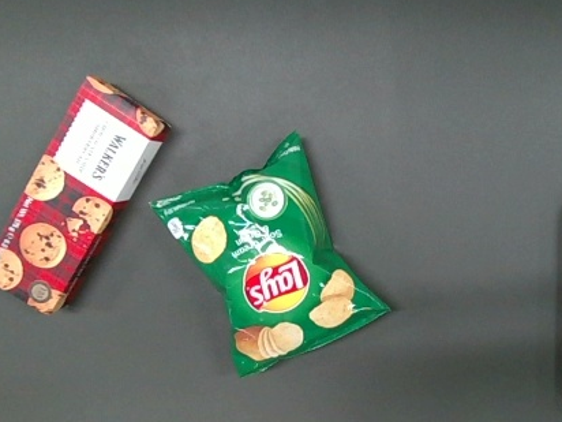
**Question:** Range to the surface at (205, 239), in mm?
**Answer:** roughly 511 millimeters

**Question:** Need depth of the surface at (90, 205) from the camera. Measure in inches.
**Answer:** roughly 20.7 inches

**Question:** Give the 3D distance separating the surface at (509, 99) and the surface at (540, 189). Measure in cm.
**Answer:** roughly 9.6 centimeters

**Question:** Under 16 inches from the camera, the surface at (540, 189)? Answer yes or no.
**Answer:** no

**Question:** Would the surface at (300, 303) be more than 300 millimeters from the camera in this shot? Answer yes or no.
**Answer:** yes

